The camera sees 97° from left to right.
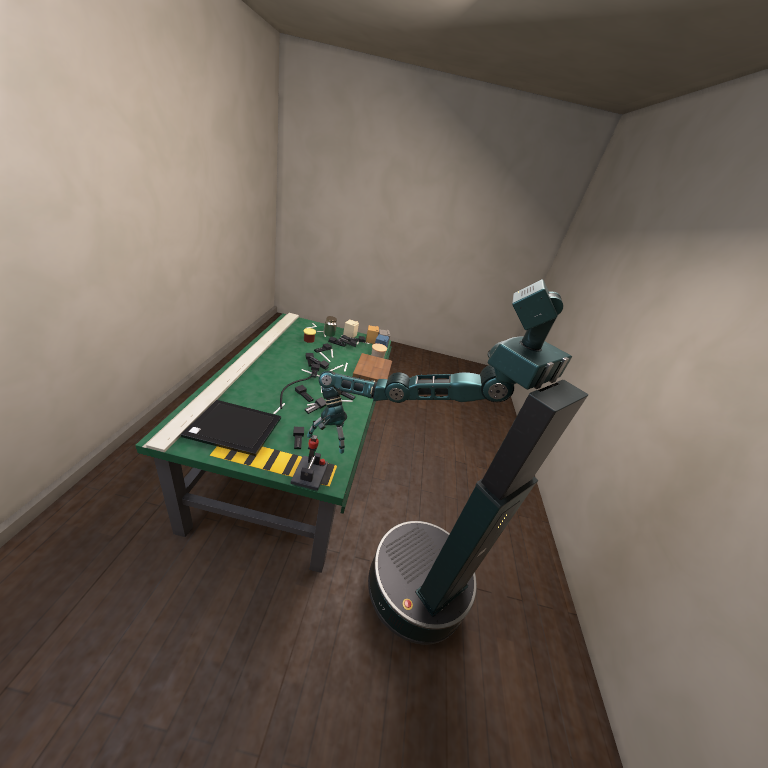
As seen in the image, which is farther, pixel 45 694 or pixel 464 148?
pixel 464 148

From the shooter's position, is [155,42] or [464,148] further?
[464,148]

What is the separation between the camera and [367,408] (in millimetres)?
1917

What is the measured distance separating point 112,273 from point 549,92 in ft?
11.44

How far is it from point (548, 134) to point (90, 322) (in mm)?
3805

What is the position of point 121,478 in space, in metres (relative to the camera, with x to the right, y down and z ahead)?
(-1.596, 0.575, 2.044)

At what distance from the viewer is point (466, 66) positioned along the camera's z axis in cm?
260.6

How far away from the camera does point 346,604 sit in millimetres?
1725

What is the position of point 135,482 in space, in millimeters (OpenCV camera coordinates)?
(-1509, 598, 2040)

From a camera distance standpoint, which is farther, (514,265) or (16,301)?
(514,265)

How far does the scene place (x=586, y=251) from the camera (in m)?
2.88

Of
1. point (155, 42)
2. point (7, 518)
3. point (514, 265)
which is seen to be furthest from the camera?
point (514, 265)

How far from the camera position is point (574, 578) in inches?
79.22

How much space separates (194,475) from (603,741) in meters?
2.29

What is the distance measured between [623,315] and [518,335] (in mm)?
1860

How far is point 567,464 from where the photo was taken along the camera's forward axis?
7.793 ft

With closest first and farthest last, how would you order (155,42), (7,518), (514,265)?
(7,518) < (155,42) < (514,265)

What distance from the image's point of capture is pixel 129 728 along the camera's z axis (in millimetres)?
1244

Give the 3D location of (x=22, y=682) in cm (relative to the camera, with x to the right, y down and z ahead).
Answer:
(-138.1, 114.1, 128.4)

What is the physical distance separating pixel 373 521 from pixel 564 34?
2887 mm

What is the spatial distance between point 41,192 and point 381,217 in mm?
2734

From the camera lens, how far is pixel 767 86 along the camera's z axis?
1.56m

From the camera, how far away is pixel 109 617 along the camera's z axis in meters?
1.49
